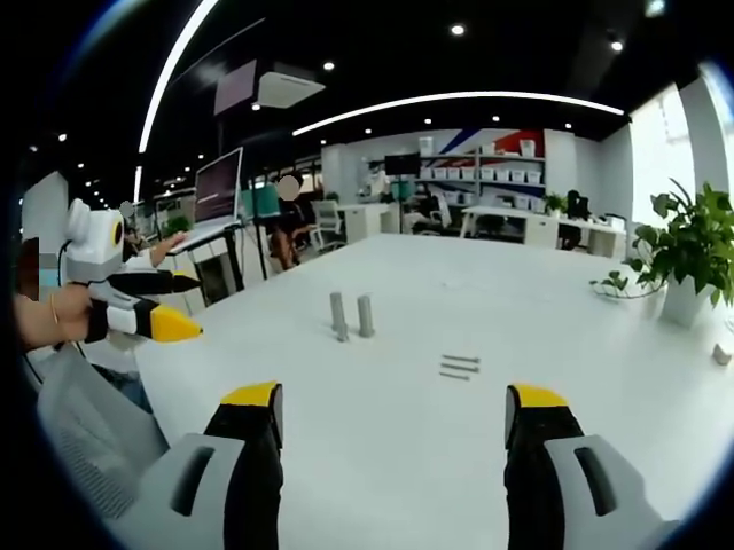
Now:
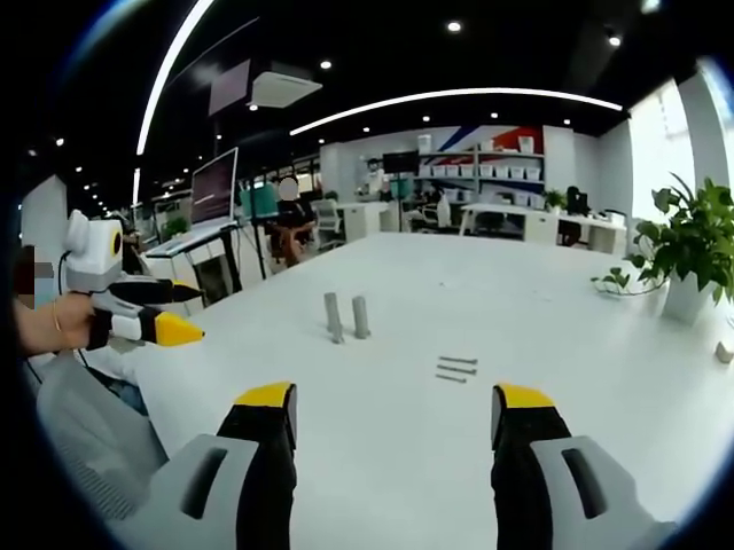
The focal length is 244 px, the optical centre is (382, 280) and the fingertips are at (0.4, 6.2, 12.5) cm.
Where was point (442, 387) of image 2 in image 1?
[445, 385]
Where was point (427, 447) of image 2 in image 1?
[432, 443]
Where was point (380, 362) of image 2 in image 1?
[384, 360]
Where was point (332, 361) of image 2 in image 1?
[336, 359]
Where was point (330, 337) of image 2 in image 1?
[335, 336]
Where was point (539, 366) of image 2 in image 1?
[541, 365]
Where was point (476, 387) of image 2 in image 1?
[479, 385]
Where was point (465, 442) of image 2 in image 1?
[468, 441]
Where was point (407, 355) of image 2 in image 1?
[411, 354]
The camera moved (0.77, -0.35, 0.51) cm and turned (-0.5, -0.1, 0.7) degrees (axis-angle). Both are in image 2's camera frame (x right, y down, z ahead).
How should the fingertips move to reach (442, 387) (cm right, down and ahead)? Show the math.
In image 1: (445, 385)
Lens distortion: small
With the camera's turn undone = (445, 385) rotated by (0.5, 0.1, -0.7) degrees = (446, 382)
Parallax in y = 382 - 387 = -5 px, too small to triangulate
Depth by eye: about 26.2 cm
Right of the camera: about 7.1 cm
Down from the camera: about 12.7 cm
Offset = (right, down, depth) - fingertips = (7.1, 12.7, 26.2) - (0.4, 6.2, 12.5) = (6.7, 6.5, 13.7) cm
Between the fingers? no
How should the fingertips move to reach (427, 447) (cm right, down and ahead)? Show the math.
In image 1: (432, 443)
Lens distortion: too large to triangulate
Depth by eye: about 18.6 cm
Right of the camera: about 4.2 cm
Down from the camera: about 15.7 cm
Offset = (right, down, depth) - fingertips = (4.2, 15.7, 18.6) - (0.4, 6.2, 12.5) = (3.8, 9.5, 6.1) cm
Between the fingers? no
